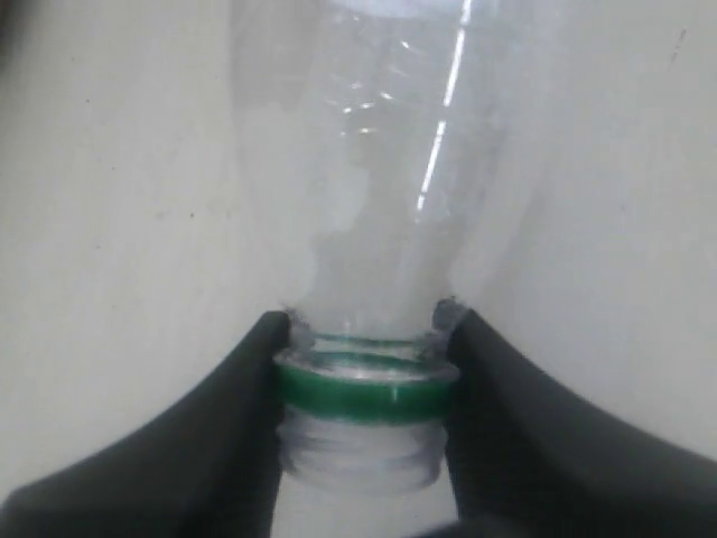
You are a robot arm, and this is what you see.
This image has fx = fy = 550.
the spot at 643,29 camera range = 133 millimetres
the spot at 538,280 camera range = 138 millimetres
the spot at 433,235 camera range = 143 millimetres
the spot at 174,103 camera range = 178 millimetres
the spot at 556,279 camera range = 136 millimetres
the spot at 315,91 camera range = 151 millimetres
